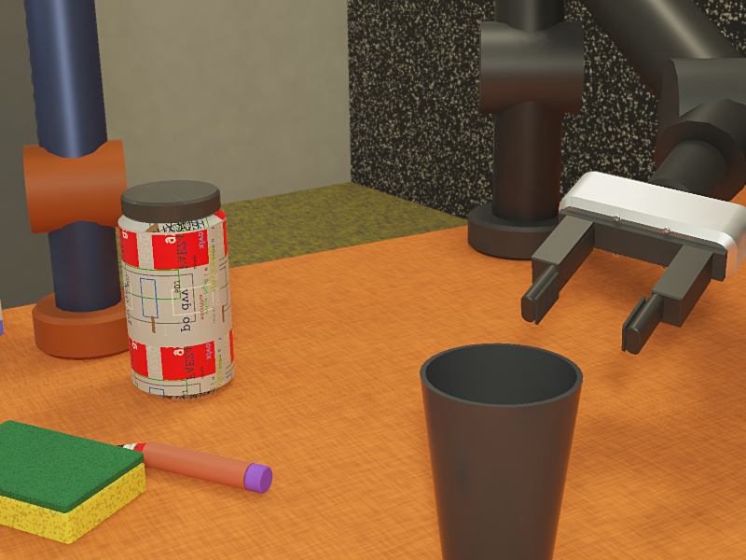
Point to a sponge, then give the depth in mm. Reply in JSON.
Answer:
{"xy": [62, 481], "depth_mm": 663}

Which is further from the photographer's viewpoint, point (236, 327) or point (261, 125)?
point (261, 125)

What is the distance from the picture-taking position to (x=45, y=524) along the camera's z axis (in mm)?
648

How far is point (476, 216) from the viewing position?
3.846ft

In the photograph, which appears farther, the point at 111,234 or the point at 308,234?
the point at 308,234

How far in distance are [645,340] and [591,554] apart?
132 mm

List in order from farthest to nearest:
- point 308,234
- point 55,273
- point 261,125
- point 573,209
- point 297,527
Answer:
point 261,125 → point 308,234 → point 55,273 → point 573,209 → point 297,527

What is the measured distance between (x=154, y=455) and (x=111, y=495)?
0.055 m

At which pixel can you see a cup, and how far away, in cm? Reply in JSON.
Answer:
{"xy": [499, 447], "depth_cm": 55.6}

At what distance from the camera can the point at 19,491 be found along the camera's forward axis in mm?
653

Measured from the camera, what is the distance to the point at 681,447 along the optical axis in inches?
29.53

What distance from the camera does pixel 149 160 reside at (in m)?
4.333

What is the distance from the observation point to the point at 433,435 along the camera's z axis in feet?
1.901

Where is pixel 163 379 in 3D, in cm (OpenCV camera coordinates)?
(-15.1, 7.2, 82.4)

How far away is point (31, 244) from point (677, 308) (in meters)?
1.674

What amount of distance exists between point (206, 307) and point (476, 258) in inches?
15.99

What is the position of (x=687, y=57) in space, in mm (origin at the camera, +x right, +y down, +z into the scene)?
(239, -169, 868)

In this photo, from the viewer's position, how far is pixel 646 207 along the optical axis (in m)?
0.747

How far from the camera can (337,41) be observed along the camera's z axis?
4677 mm
